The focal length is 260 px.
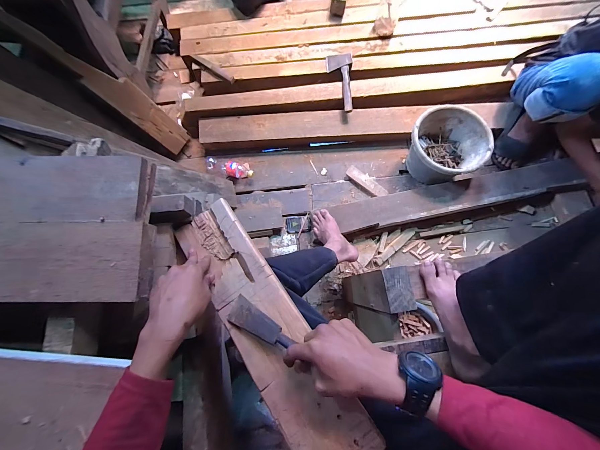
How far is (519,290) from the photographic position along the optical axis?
37.3 cm

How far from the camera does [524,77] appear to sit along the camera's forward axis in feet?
3.192

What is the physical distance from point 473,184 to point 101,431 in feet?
4.093

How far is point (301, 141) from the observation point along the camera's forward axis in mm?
1120

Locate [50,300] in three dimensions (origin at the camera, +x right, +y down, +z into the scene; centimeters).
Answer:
(-34.9, 10.5, 36.6)

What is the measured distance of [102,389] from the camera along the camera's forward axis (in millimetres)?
328

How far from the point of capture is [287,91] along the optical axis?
1.059m

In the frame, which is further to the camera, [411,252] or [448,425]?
[411,252]

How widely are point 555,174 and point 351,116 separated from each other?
86.7 cm

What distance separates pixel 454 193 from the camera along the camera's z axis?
103.1 centimetres

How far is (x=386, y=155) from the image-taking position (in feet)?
3.840

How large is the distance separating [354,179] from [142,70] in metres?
0.945

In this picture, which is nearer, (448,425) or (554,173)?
(448,425)

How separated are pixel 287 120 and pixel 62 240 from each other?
89.8 cm

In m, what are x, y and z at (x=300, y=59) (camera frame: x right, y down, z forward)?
(0.001, -0.700, 1.102)

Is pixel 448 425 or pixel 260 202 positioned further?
pixel 260 202

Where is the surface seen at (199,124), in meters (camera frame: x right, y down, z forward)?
(-0.411, -0.410, 1.068)

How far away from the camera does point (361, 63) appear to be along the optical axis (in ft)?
3.624

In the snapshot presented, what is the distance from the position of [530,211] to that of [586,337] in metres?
1.115

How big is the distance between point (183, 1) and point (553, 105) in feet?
5.062

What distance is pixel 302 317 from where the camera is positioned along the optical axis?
0.431 meters
